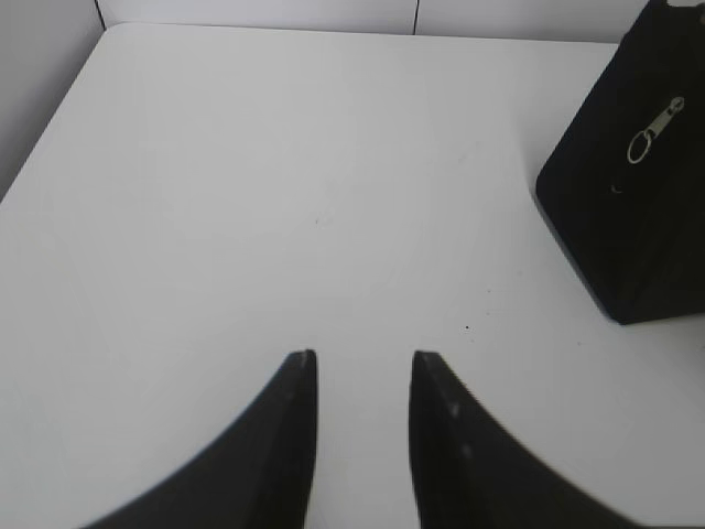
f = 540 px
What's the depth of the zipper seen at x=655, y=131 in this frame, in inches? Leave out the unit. 12.3
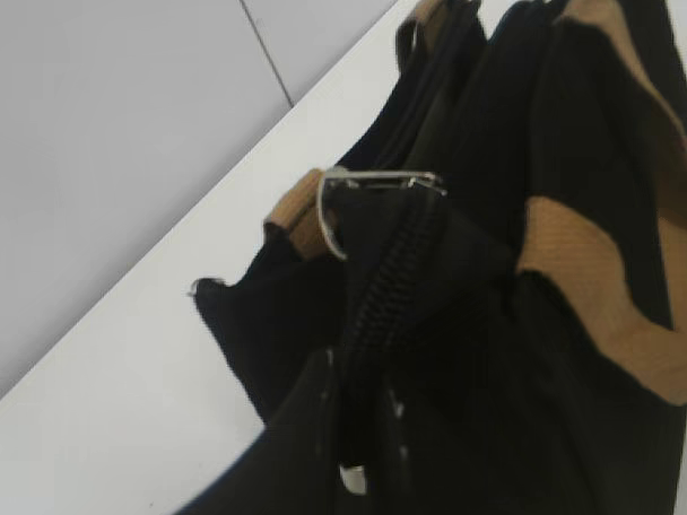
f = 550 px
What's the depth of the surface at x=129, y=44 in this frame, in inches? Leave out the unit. 20.0
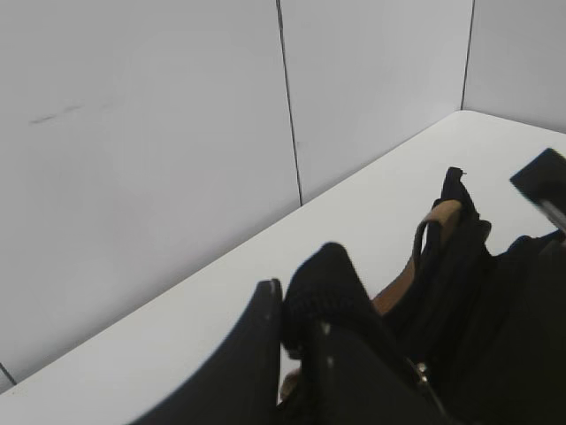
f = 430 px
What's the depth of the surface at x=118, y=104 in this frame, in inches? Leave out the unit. 18.5
